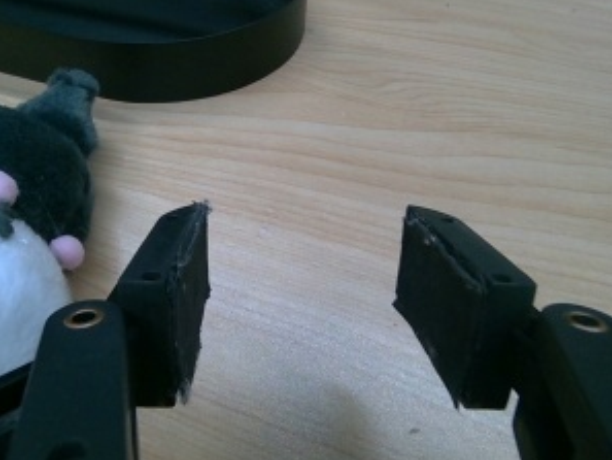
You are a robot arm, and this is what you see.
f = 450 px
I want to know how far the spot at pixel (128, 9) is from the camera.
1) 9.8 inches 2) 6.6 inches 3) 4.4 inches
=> 1
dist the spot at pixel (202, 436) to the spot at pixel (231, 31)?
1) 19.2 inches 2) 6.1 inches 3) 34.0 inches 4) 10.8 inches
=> 2
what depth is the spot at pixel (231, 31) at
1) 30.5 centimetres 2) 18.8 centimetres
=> 2
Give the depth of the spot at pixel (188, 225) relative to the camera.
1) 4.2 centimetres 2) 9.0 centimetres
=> 2
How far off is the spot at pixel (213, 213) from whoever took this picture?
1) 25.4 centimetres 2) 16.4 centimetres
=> 2
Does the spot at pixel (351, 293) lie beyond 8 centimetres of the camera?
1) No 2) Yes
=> 2
